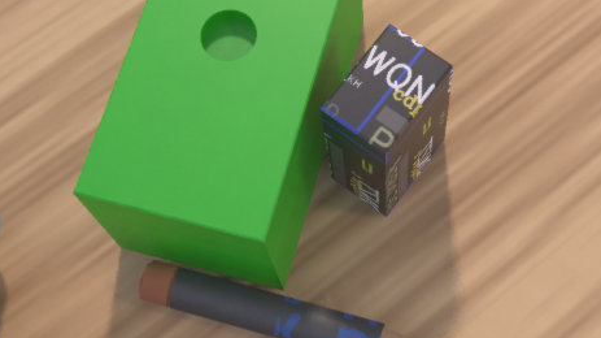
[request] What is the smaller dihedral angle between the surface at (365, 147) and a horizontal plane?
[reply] About 89°.
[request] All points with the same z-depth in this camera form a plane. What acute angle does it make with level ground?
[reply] About 19°.
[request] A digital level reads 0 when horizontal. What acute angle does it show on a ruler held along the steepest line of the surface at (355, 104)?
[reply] About 0°.
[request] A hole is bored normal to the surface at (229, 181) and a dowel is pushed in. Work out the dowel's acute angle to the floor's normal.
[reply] About 0°.
